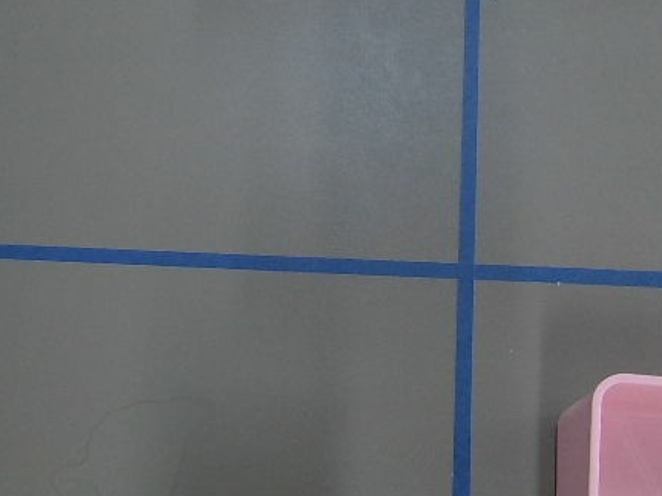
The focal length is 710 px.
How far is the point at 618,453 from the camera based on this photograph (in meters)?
0.414

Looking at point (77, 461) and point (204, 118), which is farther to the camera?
point (204, 118)

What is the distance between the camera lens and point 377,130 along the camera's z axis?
48.1cm

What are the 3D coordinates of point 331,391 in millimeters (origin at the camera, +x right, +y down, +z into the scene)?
(0, 89, 436)

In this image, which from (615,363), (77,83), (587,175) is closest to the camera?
(615,363)

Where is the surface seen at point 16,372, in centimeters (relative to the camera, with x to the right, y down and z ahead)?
(-20.3, 8.1, 45.0)

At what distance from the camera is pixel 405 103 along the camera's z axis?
0.485 m

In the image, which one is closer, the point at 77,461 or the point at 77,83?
the point at 77,461

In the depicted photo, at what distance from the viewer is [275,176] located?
1.562 ft

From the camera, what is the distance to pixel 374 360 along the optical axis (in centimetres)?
44.0

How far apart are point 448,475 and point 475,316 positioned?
99 mm

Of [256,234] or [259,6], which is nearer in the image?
[256,234]

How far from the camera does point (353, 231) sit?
0.463 metres

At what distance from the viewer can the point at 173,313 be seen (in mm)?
455

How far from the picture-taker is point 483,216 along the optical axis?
461 mm

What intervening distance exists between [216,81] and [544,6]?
23.1 cm

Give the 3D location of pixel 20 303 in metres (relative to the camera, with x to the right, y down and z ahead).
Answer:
(-0.205, 0.037, 0.462)

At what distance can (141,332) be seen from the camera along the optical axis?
0.453m

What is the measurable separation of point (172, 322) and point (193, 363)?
31mm

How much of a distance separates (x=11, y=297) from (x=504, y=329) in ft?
1.053

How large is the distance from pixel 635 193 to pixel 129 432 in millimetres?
354

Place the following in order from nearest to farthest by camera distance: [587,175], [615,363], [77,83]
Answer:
[615,363], [587,175], [77,83]

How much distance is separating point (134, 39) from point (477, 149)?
0.254 metres
